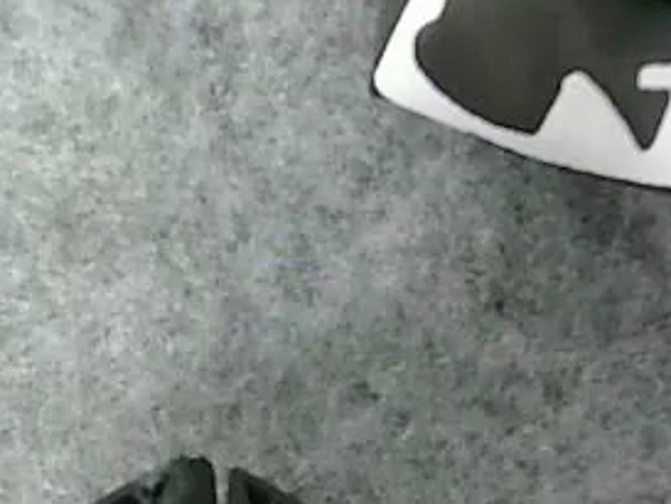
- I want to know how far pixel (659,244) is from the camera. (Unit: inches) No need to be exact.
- 5 in.
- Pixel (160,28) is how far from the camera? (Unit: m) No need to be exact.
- It's about 0.14 m away.
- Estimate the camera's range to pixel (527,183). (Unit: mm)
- About 139 mm.
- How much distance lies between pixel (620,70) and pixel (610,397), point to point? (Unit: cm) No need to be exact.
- Around 5 cm.
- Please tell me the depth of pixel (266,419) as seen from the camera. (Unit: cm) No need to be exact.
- I'd say 13 cm.
